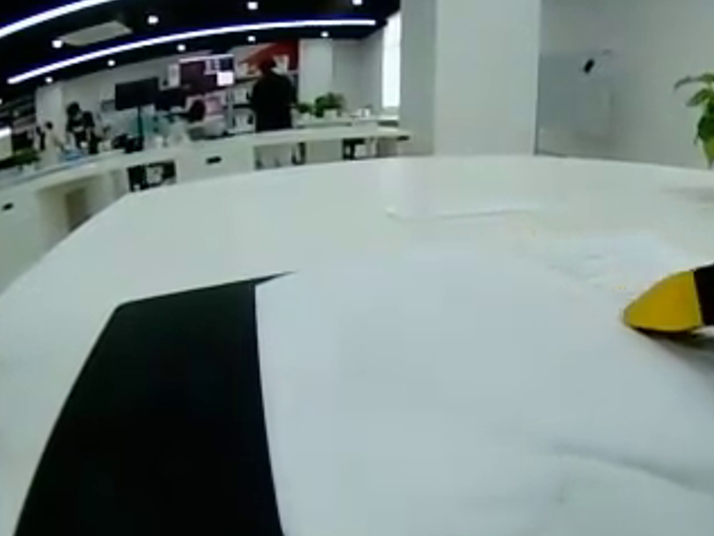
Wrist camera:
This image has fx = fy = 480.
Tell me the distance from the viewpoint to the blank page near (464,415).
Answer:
About 6.7 inches from the camera.
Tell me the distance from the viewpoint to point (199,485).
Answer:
About 5.9 inches from the camera.
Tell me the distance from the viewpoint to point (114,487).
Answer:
About 5.9 inches from the camera.
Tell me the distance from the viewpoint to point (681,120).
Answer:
About 89.9 inches from the camera.
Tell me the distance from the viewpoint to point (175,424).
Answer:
About 7.3 inches from the camera.
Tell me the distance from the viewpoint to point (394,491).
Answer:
About 5.4 inches from the camera.
